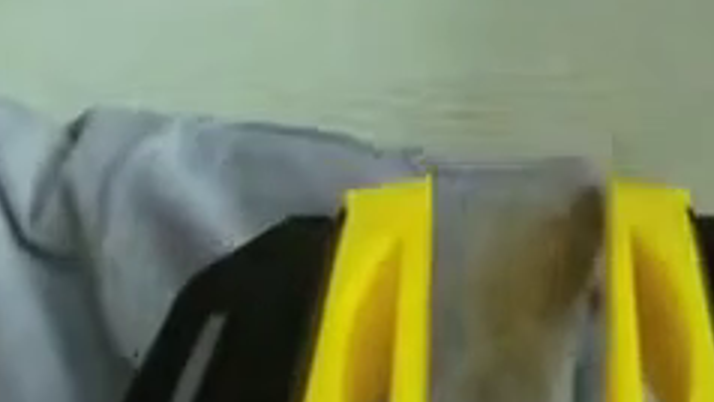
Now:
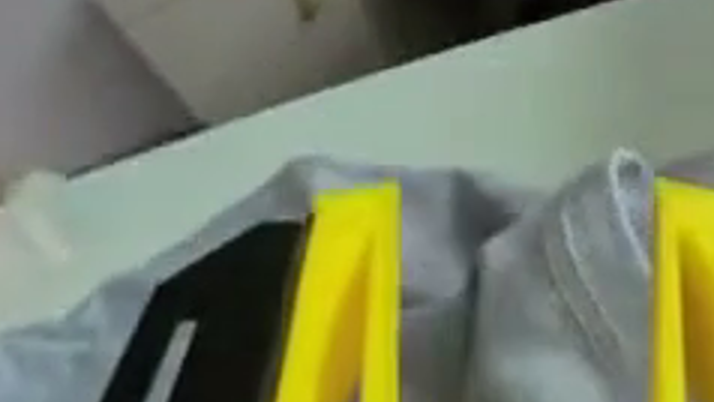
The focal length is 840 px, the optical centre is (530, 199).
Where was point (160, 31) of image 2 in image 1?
out of view
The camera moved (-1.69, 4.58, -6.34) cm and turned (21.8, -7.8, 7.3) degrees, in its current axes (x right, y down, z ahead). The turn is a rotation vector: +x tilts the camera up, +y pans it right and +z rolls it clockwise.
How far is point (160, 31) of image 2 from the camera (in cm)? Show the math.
In image 1: out of view, so can't triangulate
Estimated depth ≈ 141.5 cm
